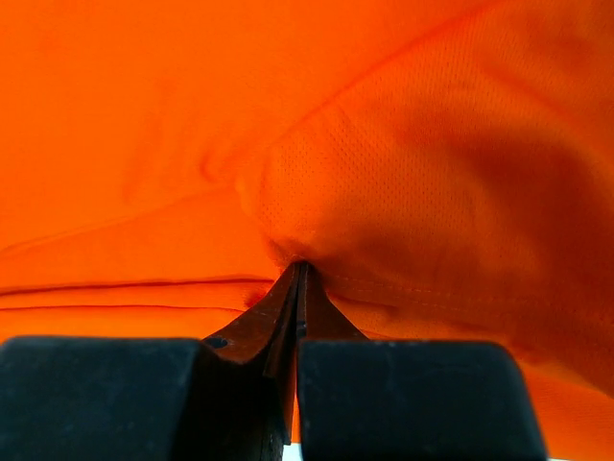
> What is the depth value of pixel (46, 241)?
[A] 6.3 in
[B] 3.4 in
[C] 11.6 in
A
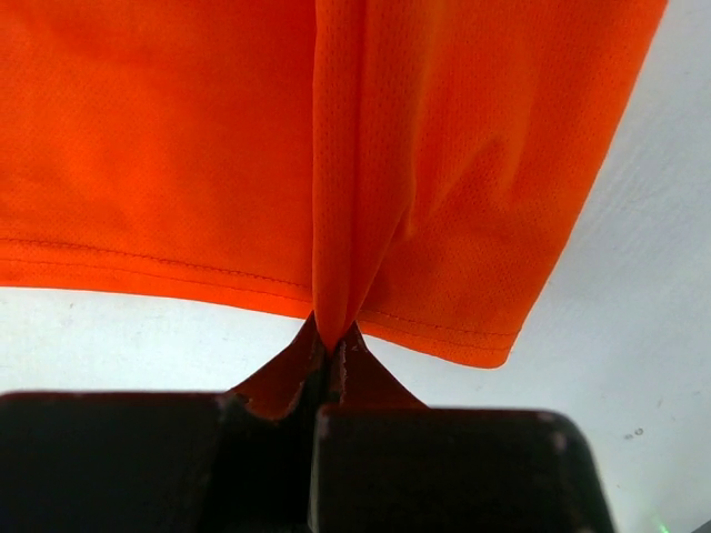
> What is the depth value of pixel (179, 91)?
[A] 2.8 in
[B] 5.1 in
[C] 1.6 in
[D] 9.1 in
B
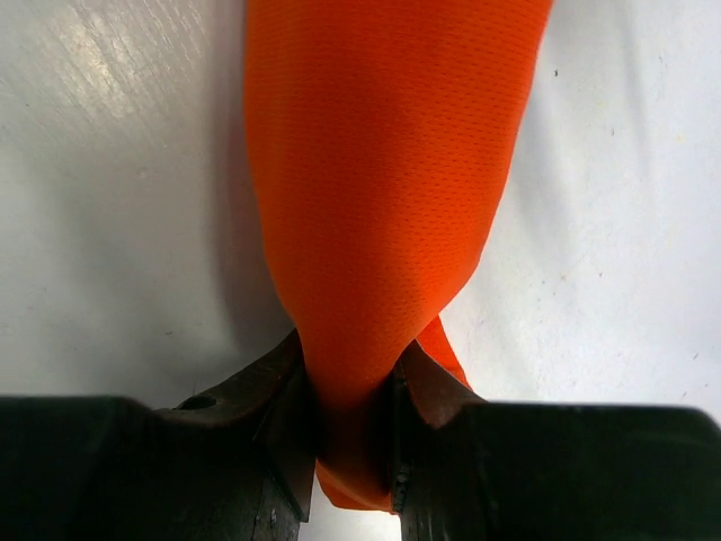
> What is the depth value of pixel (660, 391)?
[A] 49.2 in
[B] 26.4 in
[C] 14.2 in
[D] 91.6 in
C
